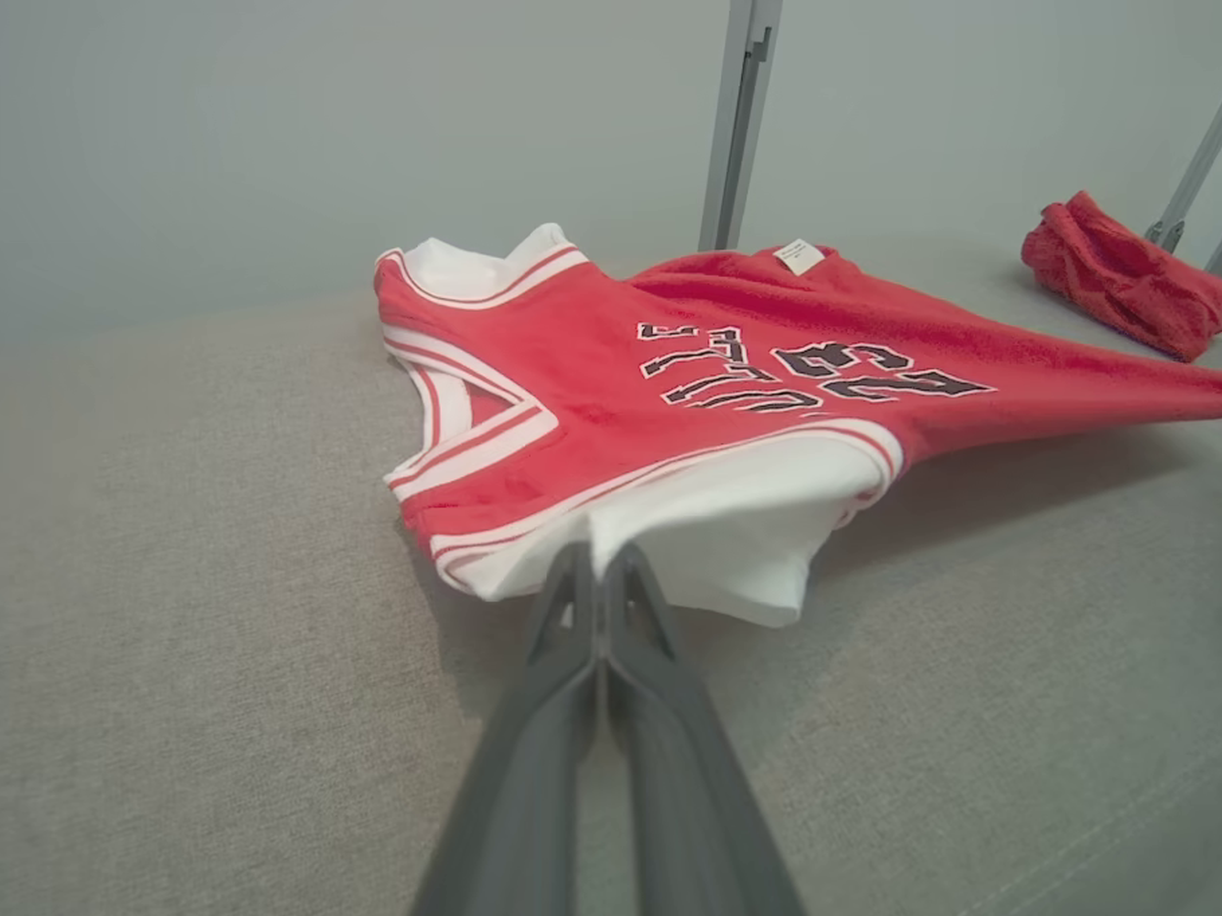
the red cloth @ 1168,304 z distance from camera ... 42.7 cm
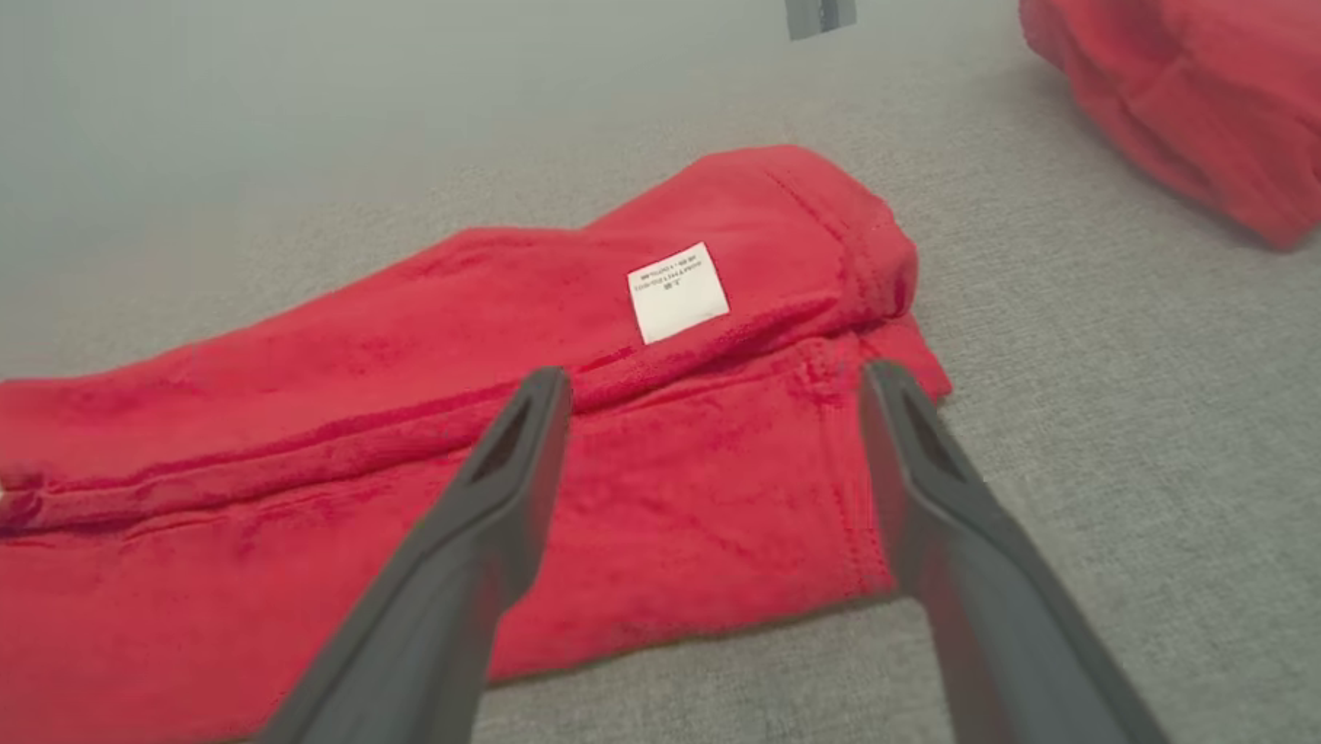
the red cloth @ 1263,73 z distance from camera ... 19.2 cm
